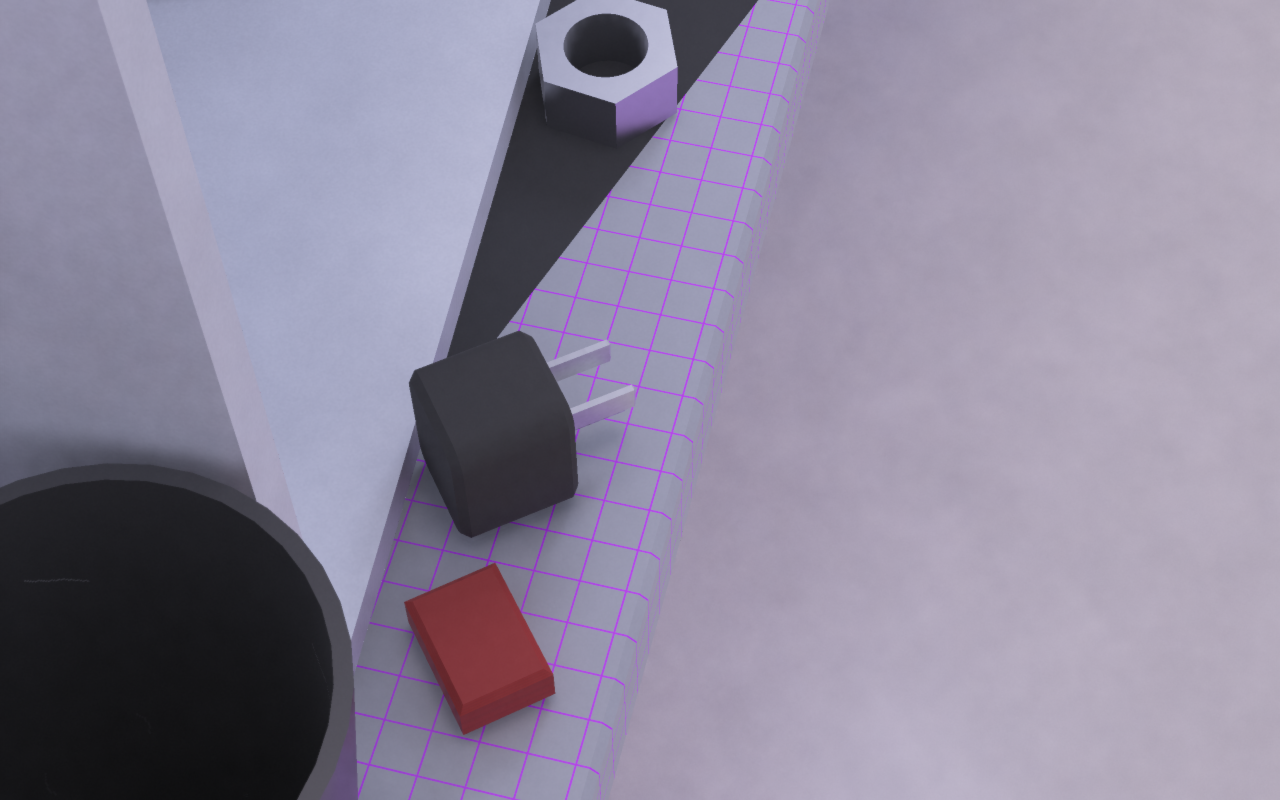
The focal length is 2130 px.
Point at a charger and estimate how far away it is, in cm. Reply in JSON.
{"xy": [505, 428], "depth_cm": 43.2}
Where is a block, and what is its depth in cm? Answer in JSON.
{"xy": [480, 648], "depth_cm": 43.2}
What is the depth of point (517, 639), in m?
0.433
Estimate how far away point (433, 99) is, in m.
0.511
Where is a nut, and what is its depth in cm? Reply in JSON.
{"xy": [607, 98], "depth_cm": 50.3}
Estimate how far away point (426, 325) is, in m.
0.476
